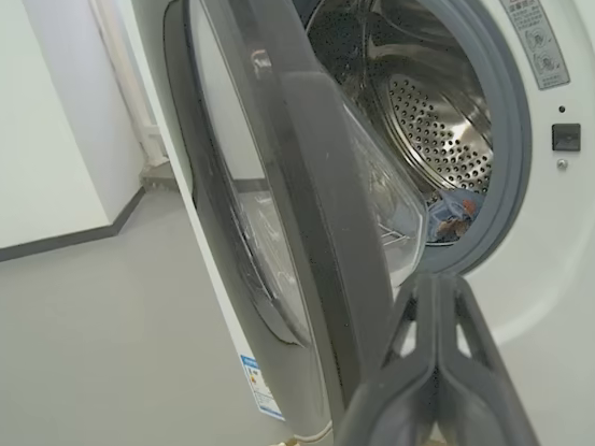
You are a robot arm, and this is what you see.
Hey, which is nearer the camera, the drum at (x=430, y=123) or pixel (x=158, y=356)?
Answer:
the drum at (x=430, y=123)
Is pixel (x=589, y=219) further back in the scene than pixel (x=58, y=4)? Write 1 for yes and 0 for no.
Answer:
0
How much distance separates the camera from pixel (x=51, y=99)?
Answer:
1.68 m
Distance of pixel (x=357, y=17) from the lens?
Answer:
0.70 m
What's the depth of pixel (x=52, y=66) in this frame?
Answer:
1.67 m
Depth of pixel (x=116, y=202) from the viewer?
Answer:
1.80 m
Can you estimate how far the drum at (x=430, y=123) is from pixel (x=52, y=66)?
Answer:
1.31 m
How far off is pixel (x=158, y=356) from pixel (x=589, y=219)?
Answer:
0.89 m
